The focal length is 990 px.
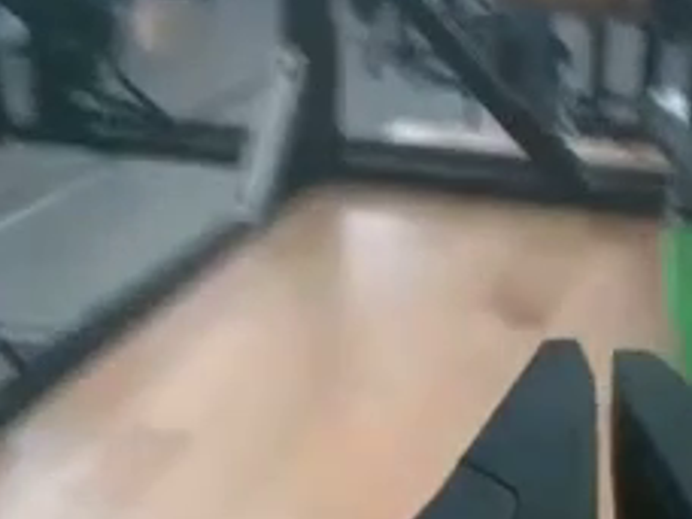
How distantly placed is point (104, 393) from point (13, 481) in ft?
0.258

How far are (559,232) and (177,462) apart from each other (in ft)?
1.194

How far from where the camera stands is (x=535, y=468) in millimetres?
72

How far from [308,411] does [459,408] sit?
7.8cm

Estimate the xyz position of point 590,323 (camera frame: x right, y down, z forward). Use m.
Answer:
(0.152, 0.040, 0.593)

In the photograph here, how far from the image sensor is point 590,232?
2.395 feet

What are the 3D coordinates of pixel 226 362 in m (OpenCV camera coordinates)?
(-0.062, 0.057, 0.569)

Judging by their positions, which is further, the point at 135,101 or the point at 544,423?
the point at 135,101

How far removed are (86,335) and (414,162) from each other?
1.115 feet

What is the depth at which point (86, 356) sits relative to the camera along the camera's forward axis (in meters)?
0.575

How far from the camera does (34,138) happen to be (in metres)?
0.915

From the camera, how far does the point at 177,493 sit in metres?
0.460

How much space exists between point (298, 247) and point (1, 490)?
0.977 ft

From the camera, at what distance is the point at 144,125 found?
931mm

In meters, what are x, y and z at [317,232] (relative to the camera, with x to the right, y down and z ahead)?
(-0.017, -0.021, 0.745)

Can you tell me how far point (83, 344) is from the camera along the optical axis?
579 mm

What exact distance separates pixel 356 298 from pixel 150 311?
12.4 cm

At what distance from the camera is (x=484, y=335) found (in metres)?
0.586

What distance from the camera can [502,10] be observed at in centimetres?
202.9
